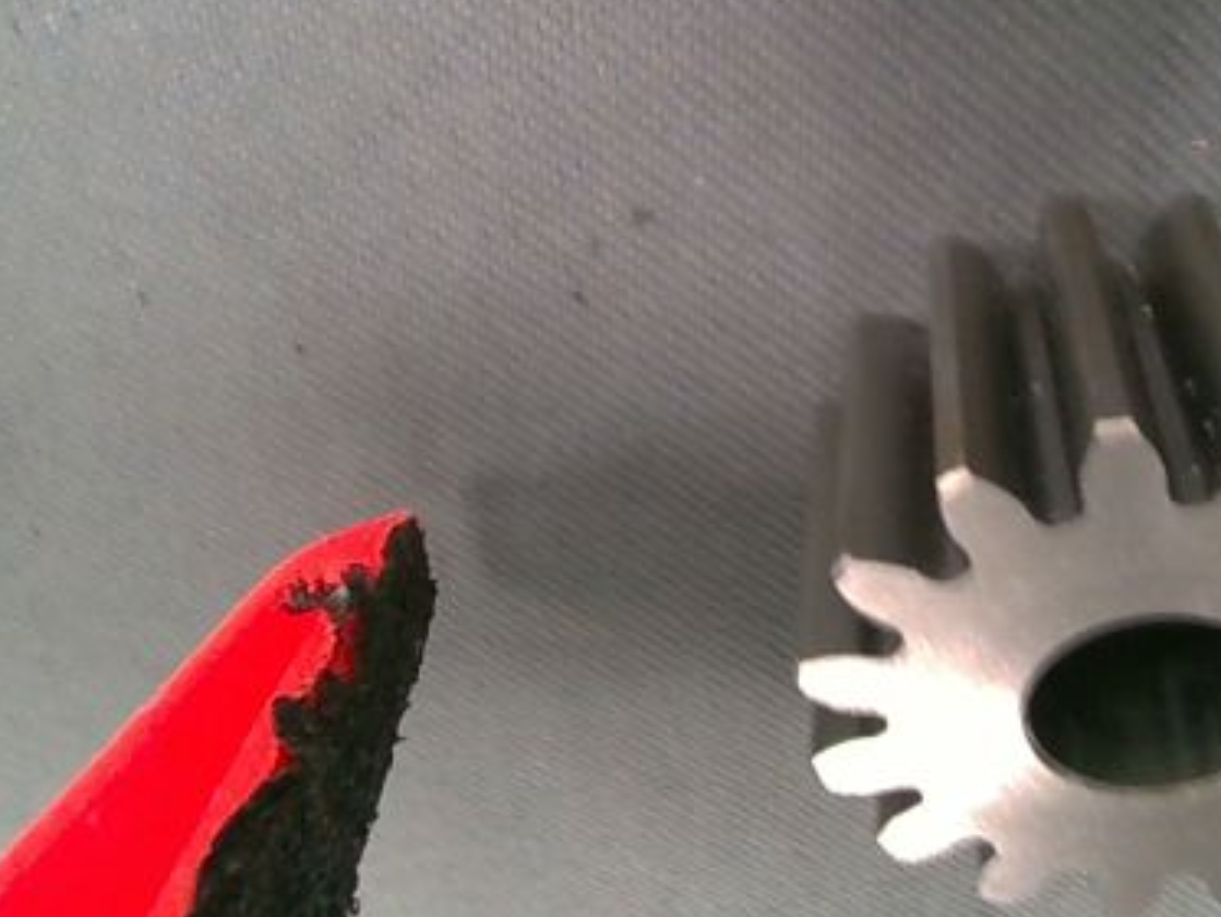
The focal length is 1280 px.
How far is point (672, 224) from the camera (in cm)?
8.8
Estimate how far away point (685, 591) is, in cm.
10.7
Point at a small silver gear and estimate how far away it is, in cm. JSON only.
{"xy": [1153, 659], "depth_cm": 8.3}
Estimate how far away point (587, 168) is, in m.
0.086
